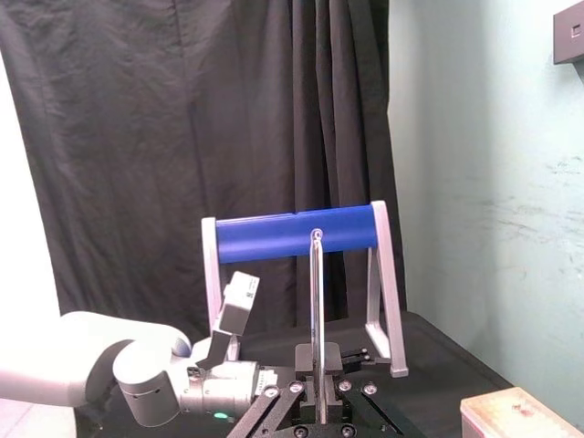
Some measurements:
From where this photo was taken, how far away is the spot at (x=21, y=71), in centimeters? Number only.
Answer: 129.3
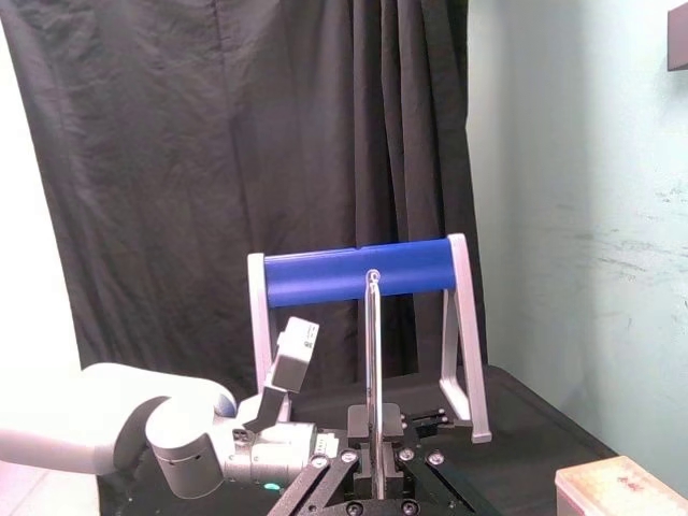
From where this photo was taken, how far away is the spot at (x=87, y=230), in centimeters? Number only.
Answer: 137.1
